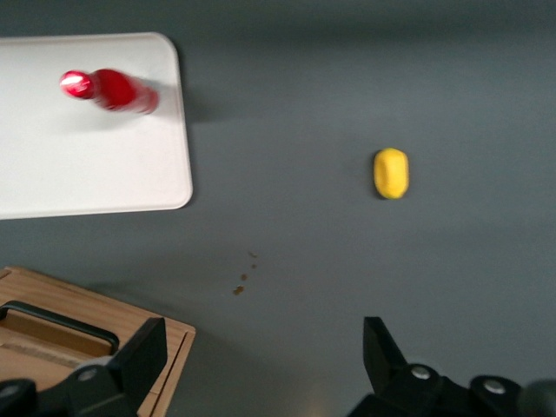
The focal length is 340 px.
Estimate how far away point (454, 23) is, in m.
0.51
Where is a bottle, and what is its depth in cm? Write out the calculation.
Position in the image: (109, 89)
Endpoints: (103, 108), (117, 70)
Size in pixels = sqrt((117 - 103)^2 + (108 - 70)^2) = 40 px
Physical size: about 4.8 cm
Depth = focal length * physical size / size in pixels = 340 * 4.8 / 40 = 40.8 cm
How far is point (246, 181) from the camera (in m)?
0.55
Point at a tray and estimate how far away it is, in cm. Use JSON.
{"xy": [88, 165], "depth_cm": 53.3}
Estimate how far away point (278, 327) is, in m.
0.62
